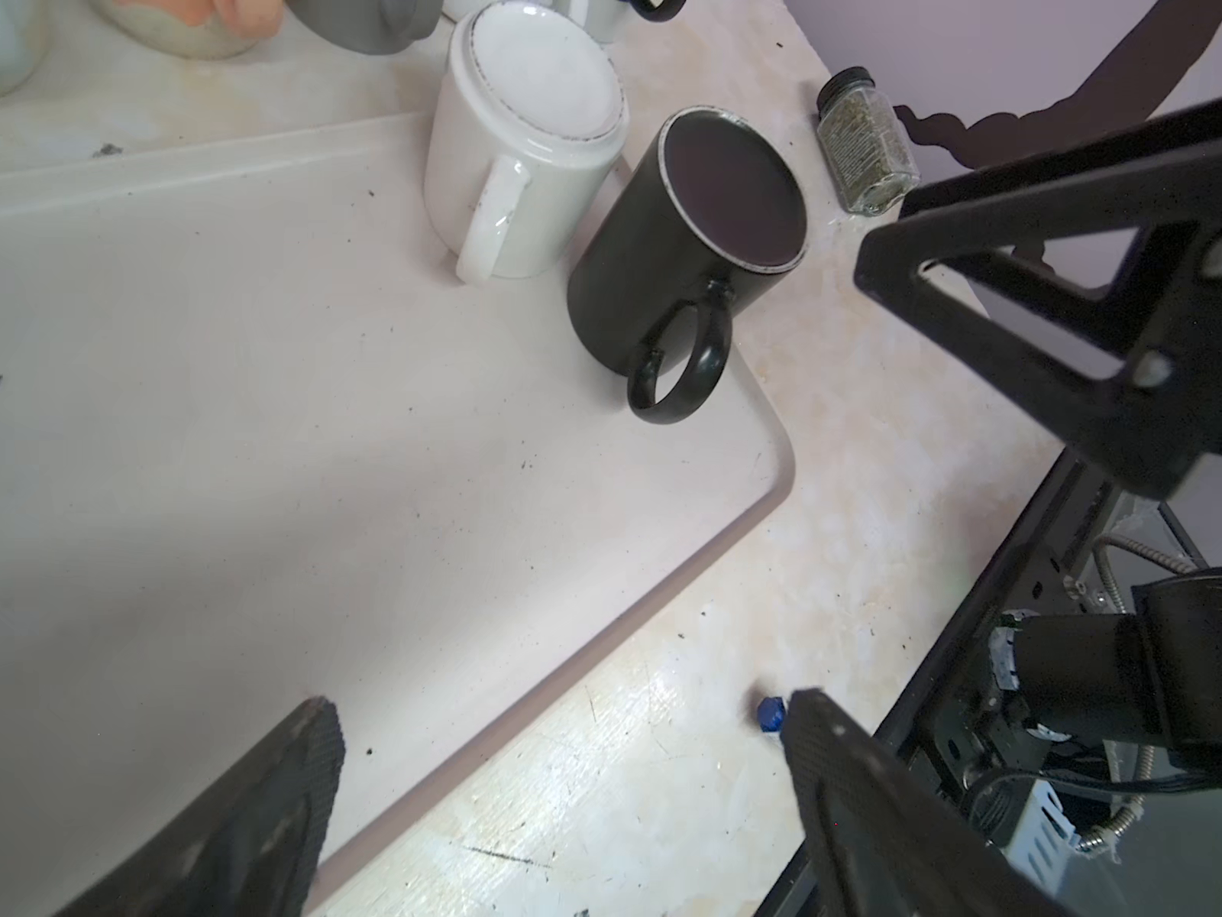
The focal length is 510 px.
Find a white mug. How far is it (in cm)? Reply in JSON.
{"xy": [529, 131], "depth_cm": 20.2}
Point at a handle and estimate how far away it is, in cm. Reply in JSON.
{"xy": [509, 176], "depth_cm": 20.5}
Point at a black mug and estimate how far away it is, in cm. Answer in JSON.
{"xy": [702, 234], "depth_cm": 19.9}
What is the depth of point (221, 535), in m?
0.192
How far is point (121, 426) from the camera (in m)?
0.190
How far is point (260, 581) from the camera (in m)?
0.192
